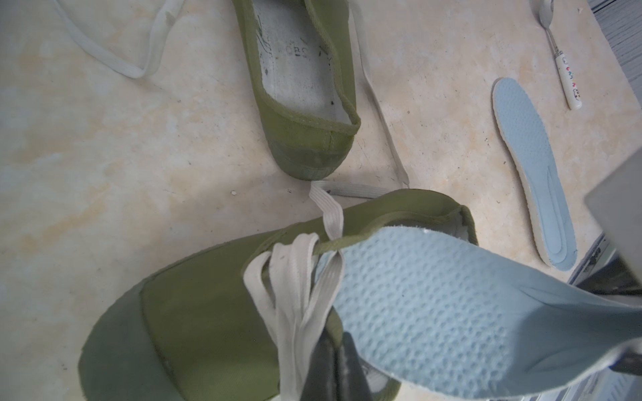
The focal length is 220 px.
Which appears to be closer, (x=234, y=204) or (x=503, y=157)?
(x=234, y=204)

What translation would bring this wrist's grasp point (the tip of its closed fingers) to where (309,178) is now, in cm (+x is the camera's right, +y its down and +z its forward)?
(-1.6, -7.7, 10.3)

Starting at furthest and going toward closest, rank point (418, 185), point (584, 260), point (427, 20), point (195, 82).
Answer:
point (584, 260), point (427, 20), point (418, 185), point (195, 82)

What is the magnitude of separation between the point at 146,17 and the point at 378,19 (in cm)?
22.4

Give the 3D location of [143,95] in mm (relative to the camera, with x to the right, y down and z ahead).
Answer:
(-144, -85, 175)

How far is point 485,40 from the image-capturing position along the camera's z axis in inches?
12.04

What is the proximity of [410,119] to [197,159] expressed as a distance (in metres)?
0.21

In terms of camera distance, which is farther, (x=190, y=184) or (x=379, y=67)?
(x=379, y=67)

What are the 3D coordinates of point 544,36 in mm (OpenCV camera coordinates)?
(337, -257, 350)

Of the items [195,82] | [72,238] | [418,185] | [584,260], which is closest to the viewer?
[72,238]

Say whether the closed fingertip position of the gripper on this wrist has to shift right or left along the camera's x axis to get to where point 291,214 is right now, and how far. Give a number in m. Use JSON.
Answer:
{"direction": "left", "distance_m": 0.032}

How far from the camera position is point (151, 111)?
0.17 m

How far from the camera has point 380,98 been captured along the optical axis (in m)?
0.24

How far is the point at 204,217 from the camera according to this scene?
176 mm

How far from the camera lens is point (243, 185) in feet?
0.61

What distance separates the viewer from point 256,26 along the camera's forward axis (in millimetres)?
143

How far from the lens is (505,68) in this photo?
1.018 feet

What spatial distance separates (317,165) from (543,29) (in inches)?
17.82

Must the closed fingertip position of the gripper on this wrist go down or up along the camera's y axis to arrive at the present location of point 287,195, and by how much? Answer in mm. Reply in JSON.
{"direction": "up", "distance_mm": 64}

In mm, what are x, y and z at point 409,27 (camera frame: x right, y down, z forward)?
(97, -206, 268)

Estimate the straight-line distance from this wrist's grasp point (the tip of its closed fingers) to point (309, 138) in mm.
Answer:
111

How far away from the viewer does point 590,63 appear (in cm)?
37.9

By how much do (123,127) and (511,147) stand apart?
39.9cm

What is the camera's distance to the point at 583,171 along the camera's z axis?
1.092ft

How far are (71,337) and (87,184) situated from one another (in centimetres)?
9.4

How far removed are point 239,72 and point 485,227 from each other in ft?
0.97

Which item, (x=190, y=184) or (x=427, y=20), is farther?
(x=427, y=20)
